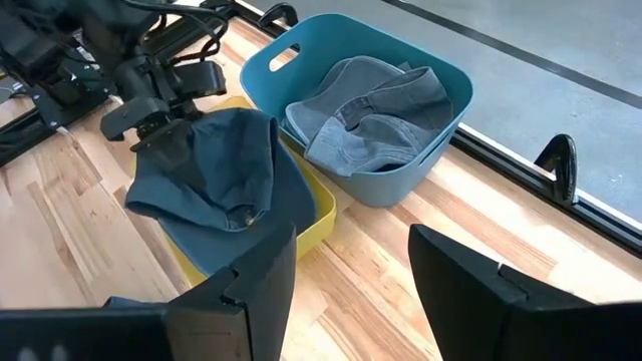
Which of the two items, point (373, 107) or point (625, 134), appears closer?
point (373, 107)

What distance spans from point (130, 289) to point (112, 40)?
0.310m

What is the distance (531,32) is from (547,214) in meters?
1.885

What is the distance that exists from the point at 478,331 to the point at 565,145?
16.86 inches

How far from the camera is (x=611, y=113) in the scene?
1468mm

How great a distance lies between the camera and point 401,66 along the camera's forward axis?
0.429 metres

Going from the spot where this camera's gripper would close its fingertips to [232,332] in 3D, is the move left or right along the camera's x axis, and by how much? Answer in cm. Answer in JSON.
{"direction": "left", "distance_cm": 2.6}

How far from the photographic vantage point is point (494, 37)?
6.022ft

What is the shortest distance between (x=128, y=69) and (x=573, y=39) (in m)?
2.195

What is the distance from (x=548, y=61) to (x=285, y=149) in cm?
187.8

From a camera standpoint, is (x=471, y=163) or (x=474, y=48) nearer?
(x=471, y=163)

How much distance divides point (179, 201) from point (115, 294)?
0.198 meters

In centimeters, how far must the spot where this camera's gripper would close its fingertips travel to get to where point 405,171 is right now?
25.0

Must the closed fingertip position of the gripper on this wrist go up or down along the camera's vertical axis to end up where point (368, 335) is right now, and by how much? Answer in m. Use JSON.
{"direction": "down", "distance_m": 0.154}

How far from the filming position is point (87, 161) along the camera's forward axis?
558 millimetres

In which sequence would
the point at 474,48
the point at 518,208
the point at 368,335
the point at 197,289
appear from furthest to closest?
the point at 474,48 > the point at 518,208 > the point at 368,335 > the point at 197,289

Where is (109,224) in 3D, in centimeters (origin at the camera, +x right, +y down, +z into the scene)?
(-32.6, 6.6, 48.6)

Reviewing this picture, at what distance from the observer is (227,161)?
371 millimetres

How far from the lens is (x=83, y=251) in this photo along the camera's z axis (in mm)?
468

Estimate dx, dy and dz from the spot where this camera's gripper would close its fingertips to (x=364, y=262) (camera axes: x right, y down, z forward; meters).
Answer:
(0.038, 0.083, 0.295)

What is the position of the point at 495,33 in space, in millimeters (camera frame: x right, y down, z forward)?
(974, -848, 1854)

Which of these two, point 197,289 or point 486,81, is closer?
point 197,289

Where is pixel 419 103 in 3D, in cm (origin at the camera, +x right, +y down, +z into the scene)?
(12.0, -9.8, 41.4)

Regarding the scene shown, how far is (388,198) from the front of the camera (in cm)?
40.6

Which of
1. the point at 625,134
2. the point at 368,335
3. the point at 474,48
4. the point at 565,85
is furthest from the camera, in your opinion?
the point at 474,48

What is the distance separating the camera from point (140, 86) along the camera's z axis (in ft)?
1.077

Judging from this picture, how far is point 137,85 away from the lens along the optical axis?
32.7 cm
